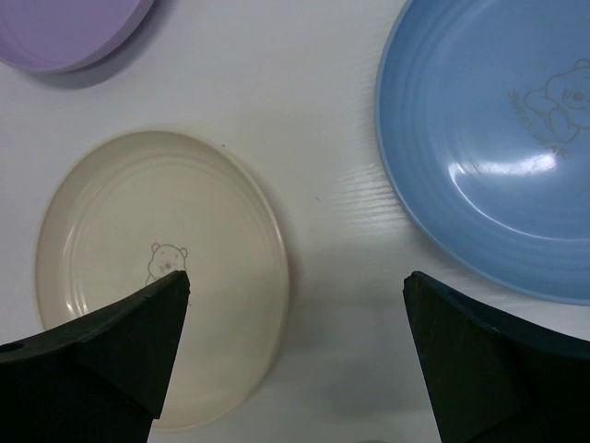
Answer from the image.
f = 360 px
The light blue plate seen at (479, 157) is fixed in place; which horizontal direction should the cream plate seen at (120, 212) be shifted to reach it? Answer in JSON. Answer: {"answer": "right"}
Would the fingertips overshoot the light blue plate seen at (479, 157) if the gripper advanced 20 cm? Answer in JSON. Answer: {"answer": true}
